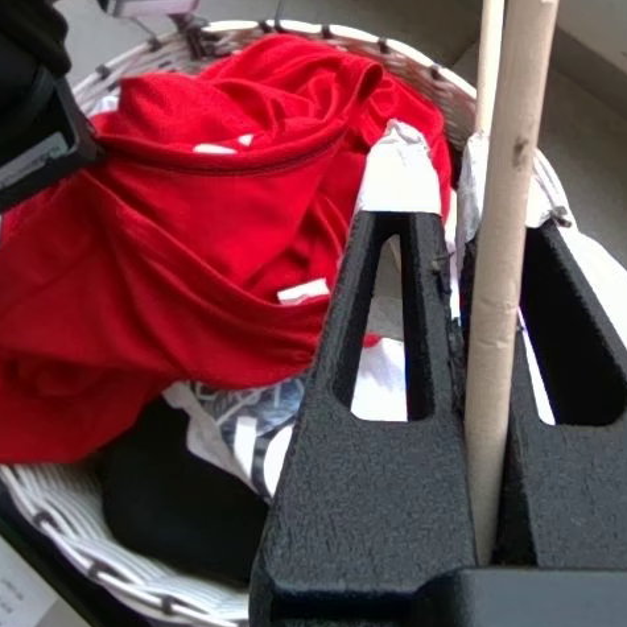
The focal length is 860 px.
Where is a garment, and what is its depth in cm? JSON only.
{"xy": [149, 256], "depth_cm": 41.1}
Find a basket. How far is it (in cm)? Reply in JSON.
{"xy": [56, 490], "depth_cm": 49.2}
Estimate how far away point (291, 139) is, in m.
0.443
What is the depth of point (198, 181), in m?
0.423
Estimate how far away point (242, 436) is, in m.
0.450
